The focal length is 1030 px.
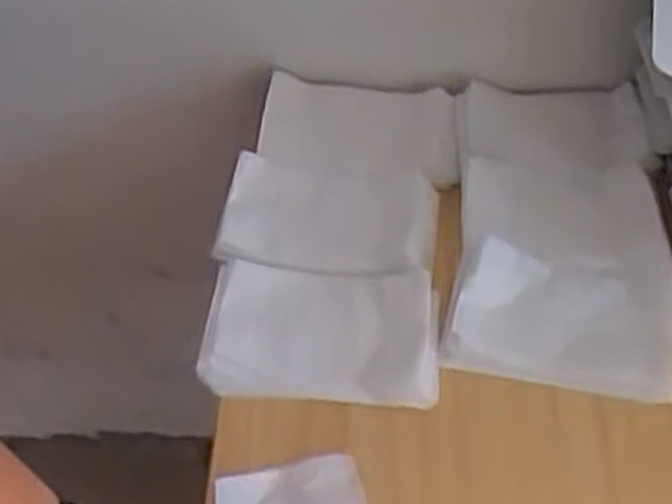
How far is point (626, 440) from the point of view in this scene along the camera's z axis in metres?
0.550

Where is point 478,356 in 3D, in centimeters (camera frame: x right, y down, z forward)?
(8.1, 5.9, 57.9)

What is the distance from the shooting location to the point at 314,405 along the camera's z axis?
570 mm

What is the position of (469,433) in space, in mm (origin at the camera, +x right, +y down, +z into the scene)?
(73, 99, 560)

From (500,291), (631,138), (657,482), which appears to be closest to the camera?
(657,482)

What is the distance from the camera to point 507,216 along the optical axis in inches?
24.38

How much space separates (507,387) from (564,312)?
5.6cm

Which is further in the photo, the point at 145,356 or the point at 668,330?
the point at 145,356

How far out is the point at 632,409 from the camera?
21.94 inches

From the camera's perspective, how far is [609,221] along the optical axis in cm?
62.9

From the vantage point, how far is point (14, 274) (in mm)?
947

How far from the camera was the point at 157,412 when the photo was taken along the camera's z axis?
1.020 m

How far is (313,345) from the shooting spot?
0.584 m

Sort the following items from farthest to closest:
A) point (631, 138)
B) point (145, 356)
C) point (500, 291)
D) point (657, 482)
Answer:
point (145, 356) → point (631, 138) → point (500, 291) → point (657, 482)

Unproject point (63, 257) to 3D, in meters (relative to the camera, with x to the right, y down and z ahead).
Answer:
(-0.238, 0.005, 0.920)

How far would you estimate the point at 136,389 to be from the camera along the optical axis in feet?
3.283

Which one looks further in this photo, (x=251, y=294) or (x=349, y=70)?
(x=349, y=70)

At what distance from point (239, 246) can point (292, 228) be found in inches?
1.31

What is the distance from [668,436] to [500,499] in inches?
3.86

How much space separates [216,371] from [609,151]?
11.38 inches

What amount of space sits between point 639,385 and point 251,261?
235 millimetres

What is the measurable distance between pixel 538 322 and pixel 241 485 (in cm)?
19.0

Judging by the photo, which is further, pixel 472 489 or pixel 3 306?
pixel 3 306
